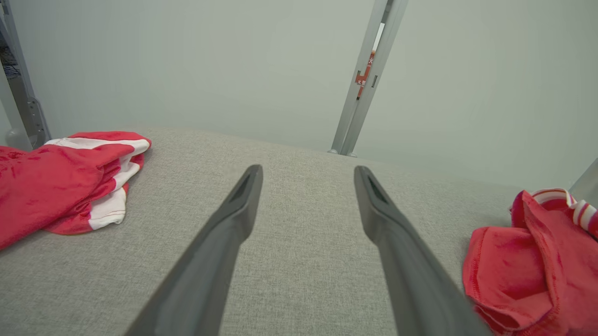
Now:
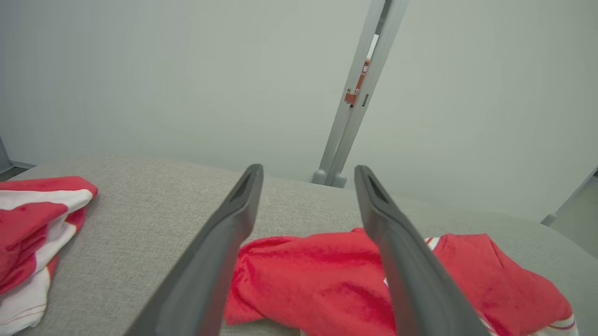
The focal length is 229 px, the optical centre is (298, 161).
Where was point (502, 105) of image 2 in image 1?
[506, 85]
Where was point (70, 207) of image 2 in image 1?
[135, 149]
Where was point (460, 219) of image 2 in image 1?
[462, 182]
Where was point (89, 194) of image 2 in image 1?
[147, 143]
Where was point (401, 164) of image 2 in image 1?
[409, 144]
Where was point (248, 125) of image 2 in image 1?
[266, 107]
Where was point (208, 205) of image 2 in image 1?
[239, 158]
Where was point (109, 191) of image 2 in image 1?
[158, 146]
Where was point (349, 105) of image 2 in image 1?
[360, 87]
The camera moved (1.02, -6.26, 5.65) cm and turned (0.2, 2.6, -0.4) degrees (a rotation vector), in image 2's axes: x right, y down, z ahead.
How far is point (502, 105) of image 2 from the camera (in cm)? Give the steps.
Same point in image 1: (506, 85)
Lens distortion: too large to triangulate
Estimated depth ≈ 64.5 cm
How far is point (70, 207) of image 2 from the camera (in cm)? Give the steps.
Same point in image 1: (135, 149)
Lens distortion: too large to triangulate
Estimated depth ≈ 22.1 cm
